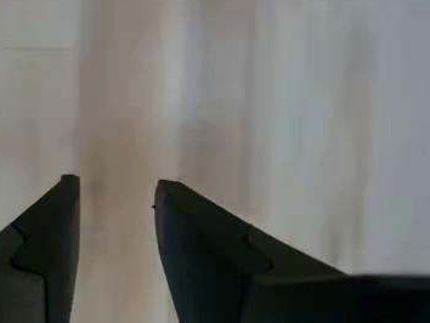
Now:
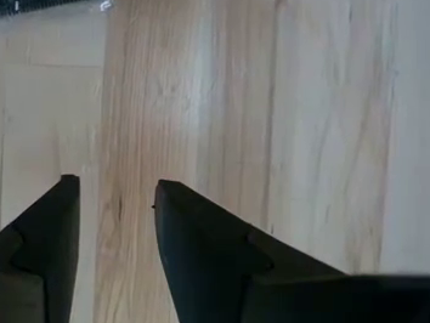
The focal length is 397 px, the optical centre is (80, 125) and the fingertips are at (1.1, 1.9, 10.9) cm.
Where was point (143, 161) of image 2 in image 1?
[123, 147]
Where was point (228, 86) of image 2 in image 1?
[207, 69]
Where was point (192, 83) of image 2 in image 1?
[170, 65]
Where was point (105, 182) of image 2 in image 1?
[81, 167]
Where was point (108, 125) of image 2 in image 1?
[85, 110]
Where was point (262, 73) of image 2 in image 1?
[242, 54]
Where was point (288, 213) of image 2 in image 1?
[267, 196]
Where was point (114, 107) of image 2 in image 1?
[91, 91]
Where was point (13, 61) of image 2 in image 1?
out of view
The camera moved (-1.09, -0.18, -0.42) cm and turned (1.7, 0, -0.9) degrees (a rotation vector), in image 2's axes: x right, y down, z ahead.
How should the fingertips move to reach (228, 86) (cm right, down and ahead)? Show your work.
In image 1: (207, 69)
Lens distortion: small
Without the rotation = (207, 69) rotated by (-1.7, 0, 0.9) degrees = (207, 83)
Parallax in x = 207 - 228 = -21 px
Pixels from centre = 207 - 80 = 127 px
Depth = (focal length × move right - pixels from centre × move ahead) / parallax = (397 × (-1.09) - 127 × (-0.42)) / (-21) = (-432.73 - (-53.34)) / (-21) = -379.39 / (-21) = 18.1 cm
Right of the camera = (x - centre x) × depth / focal length = (228 - 80) × 18.1 / 397 = 6.7 cm
Down from the camera = (y - centre y) × depth / focal length = (86 - 125) × 18.1 / 397 = -1.8 cm
Offset = (right, down, depth) - fingertips = (6.7, -1.8, 18.1) - (1.1, 1.9, 10.9) = (5.6, -3.7, 7.2) cm
Between the fingers? no
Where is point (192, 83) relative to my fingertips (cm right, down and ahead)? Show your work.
In image 1: (170, 65)
Lens distortion: small
Without the rotation = (170, 65) rotated by (-1.7, 0, 0.9) degrees = (170, 78)
Parallax in x = 170 - 192 = -22 px
Pixels from centre = 170 - 80 = 90 px
Depth = (focal length × move right - pixels from centre × move ahead) / parallax = (397 × (-1.09) - 90 × (-0.42)) / (-22) = (-432.73 - (-37.8)) / (-22) = -394.93 / (-22) = 18.0 cm
Right of the camera = (x - centre x) × depth / focal length = (192 - 80) × 18.0 / 397 = 5.1 cm
Down from the camera = (y - centre y) × depth / focal length = (83 - 125) × 18.0 / 397 = -1.9 cm
Offset = (right, down, depth) - fingertips = (5.1, -1.9, 18.0) - (1.1, 1.9, 10.9) = (4.0, -3.8, 7.1) cm
Between the fingers? no
